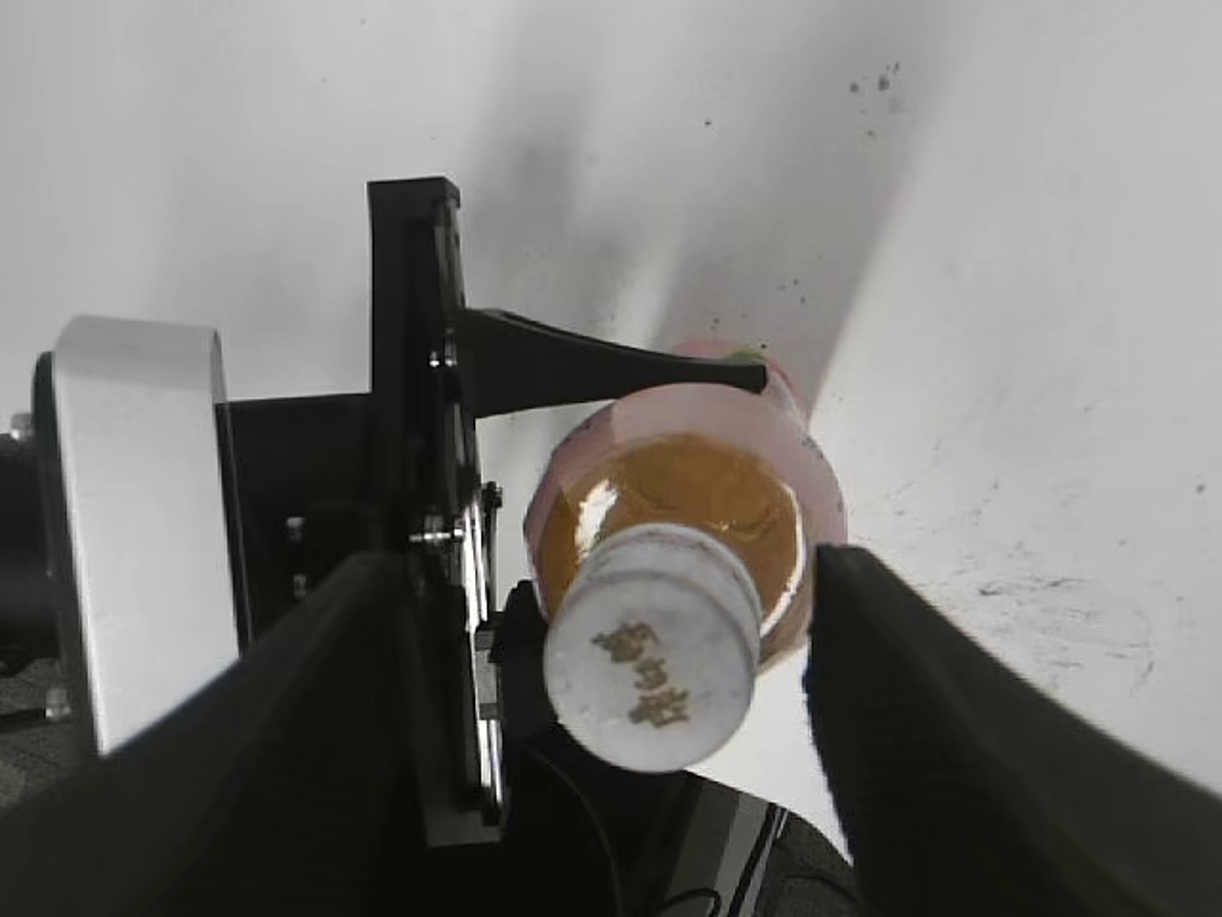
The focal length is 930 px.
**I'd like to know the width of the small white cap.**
about 2.9 cm

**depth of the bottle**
about 13.1 cm

